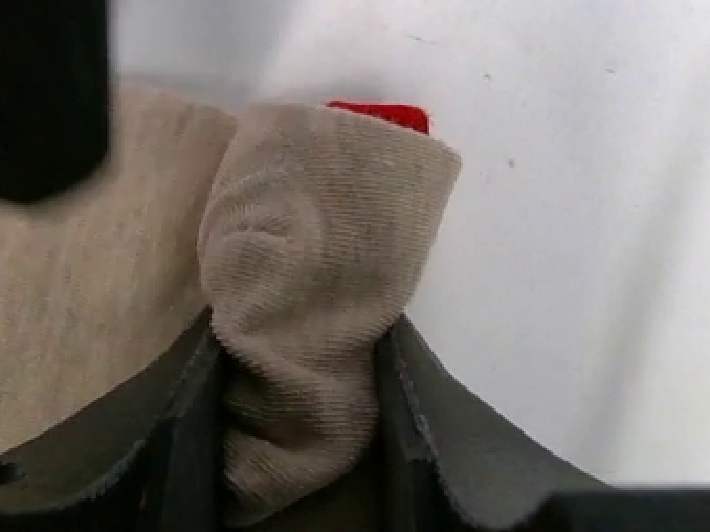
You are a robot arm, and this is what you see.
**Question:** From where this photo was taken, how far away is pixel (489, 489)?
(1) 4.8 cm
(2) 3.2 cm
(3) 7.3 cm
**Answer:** (3)

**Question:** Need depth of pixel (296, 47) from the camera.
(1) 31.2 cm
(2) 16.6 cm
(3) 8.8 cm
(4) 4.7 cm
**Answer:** (2)

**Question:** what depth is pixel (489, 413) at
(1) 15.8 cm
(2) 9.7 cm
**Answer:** (2)

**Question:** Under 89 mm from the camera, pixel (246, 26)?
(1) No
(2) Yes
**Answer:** (1)

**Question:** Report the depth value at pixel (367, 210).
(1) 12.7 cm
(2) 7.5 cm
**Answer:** (1)

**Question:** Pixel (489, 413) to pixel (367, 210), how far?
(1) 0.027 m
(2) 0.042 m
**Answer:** (2)

